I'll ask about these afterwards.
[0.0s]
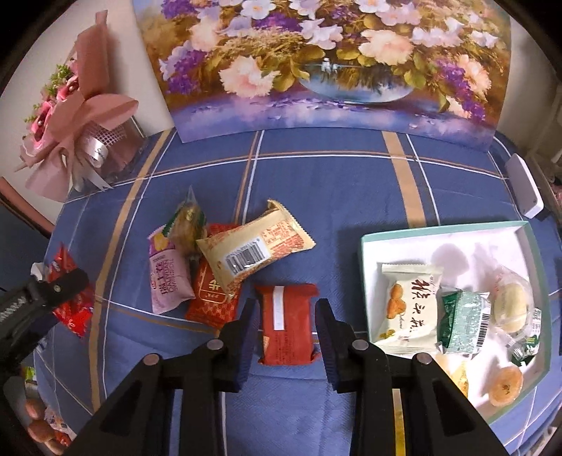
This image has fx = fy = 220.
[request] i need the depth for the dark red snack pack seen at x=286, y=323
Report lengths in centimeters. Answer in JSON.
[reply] {"answer_cm": 17.3}
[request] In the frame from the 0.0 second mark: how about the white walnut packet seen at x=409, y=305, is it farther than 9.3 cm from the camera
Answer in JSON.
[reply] {"answer": true}
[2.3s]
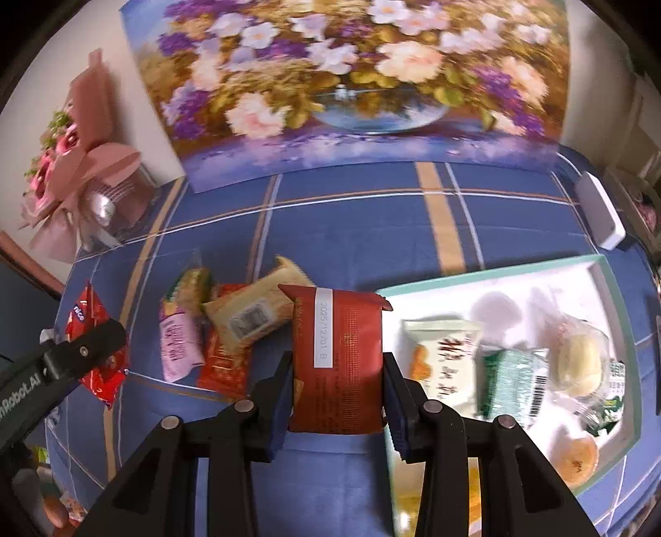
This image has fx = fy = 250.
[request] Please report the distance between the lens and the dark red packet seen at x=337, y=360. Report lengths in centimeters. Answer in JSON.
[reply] {"answer_cm": 10.2}
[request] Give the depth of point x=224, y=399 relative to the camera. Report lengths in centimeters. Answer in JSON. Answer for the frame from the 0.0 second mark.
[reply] {"answer_cm": 17.2}
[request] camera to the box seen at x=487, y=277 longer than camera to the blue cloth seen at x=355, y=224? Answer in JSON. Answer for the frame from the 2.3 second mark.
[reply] {"answer": false}
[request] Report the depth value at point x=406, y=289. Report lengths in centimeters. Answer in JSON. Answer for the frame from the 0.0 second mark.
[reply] {"answer_cm": 17.0}
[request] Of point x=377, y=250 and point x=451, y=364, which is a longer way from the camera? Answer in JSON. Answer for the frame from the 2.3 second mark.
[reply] {"answer": "point x=377, y=250"}
